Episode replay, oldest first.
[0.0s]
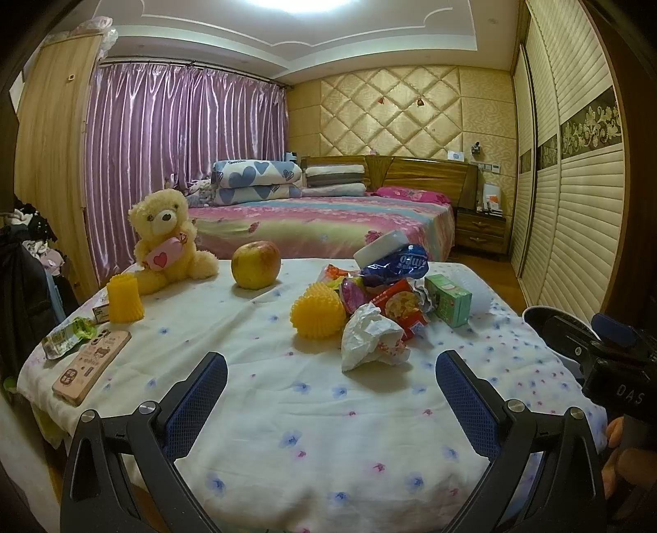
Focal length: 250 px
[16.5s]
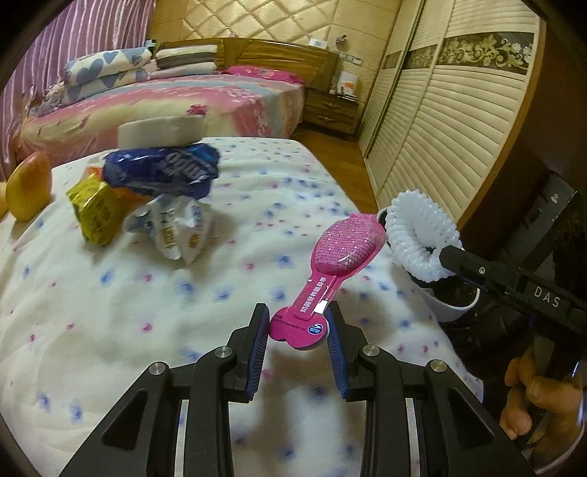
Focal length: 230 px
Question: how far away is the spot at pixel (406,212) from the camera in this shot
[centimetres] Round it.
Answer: 17

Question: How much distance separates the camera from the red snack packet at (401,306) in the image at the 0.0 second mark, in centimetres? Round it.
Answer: 30

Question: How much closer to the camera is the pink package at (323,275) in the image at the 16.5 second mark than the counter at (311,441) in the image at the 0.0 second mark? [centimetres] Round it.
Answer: 5

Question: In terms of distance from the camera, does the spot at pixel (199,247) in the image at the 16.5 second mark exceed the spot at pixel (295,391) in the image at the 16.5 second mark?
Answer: yes

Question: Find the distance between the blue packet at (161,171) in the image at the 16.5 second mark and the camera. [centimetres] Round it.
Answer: 14

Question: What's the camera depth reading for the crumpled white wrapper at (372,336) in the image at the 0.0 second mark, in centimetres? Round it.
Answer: 23

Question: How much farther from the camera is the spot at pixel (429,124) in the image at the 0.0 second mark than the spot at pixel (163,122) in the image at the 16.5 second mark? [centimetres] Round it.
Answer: 215

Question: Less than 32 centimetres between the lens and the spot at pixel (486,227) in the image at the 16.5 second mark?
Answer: no

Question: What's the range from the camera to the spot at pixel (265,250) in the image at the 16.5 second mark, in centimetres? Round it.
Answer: 19

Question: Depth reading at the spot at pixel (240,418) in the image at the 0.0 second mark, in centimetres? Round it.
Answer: 19

